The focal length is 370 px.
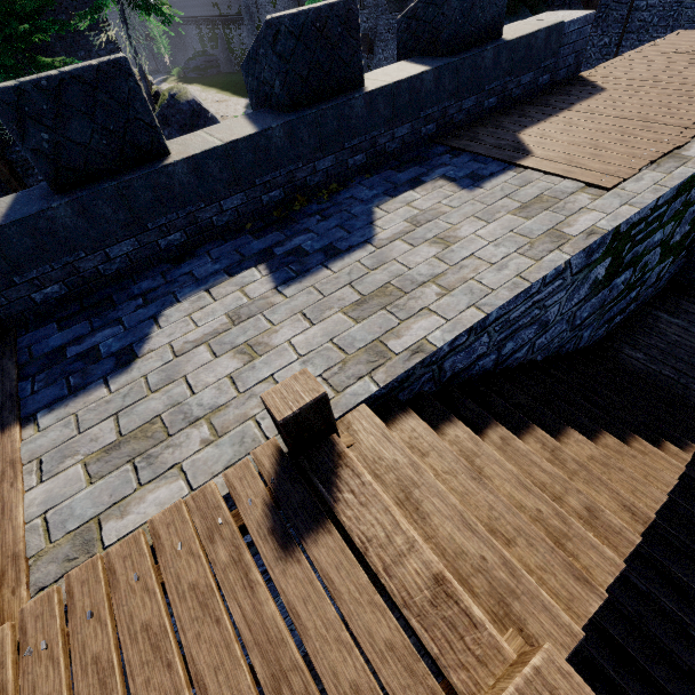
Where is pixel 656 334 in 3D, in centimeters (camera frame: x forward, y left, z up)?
(647, -539, 23)

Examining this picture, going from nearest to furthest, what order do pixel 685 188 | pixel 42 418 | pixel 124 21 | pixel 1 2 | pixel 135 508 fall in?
pixel 135 508, pixel 42 418, pixel 685 188, pixel 1 2, pixel 124 21

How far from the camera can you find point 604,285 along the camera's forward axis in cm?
489

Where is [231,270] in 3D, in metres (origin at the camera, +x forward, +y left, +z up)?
(4.48, 1.43, 0.95)

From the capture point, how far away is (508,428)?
3.41 metres

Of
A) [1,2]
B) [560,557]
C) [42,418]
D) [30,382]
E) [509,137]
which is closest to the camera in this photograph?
[560,557]

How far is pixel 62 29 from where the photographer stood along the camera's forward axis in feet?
48.1

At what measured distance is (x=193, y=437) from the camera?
288 centimetres

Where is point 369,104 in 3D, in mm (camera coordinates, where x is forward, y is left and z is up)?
(5320, -314, 3515)

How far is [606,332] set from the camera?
21.1ft

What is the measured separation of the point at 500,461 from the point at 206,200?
4.51 m

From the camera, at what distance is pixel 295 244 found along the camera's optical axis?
4679mm

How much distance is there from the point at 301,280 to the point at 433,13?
16.7ft

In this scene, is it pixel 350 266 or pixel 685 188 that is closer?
pixel 350 266

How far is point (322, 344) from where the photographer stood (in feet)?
11.2

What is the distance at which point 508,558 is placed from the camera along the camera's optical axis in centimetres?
206

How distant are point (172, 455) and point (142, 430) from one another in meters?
0.44

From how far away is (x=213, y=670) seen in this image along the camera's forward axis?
1.75m

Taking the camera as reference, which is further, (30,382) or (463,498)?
(30,382)

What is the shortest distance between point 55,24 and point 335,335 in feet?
68.0

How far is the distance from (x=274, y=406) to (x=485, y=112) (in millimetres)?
7119

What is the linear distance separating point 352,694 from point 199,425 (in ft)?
6.66

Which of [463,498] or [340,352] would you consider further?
[340,352]
